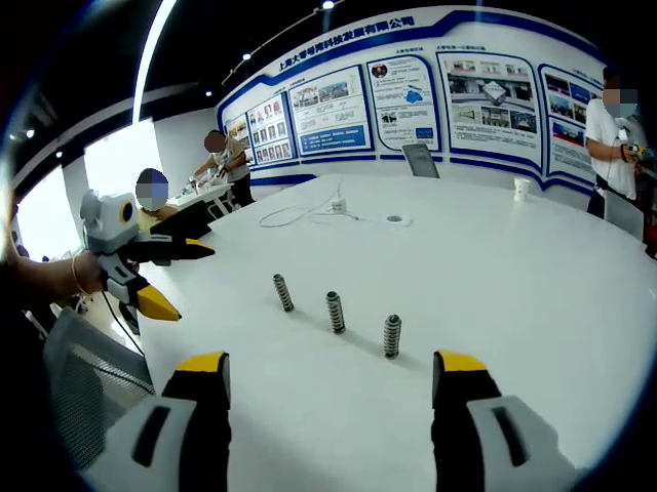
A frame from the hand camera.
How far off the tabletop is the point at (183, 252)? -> about 11.6 cm
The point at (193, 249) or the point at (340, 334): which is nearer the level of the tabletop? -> the point at (340, 334)
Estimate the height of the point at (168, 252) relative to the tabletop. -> about 12.6 cm
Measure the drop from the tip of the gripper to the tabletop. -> about 9.1 cm
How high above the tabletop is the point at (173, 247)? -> about 12.9 cm
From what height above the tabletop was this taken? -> about 20.6 cm
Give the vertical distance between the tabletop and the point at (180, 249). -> about 12.1 cm
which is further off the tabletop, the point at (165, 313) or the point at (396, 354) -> the point at (165, 313)
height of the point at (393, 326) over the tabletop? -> about 5.1 cm
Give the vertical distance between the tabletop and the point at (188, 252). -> about 11.3 cm
